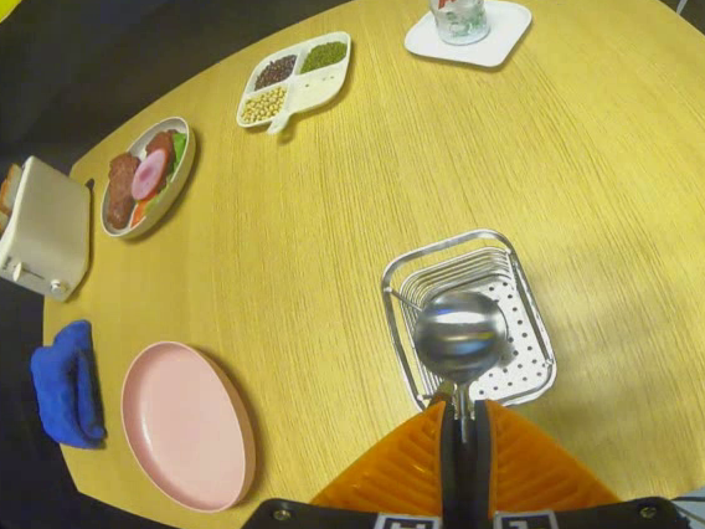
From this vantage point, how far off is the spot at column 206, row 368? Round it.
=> 37 cm
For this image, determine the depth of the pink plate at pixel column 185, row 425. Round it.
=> 37 cm
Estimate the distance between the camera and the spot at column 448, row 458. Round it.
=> 10 cm
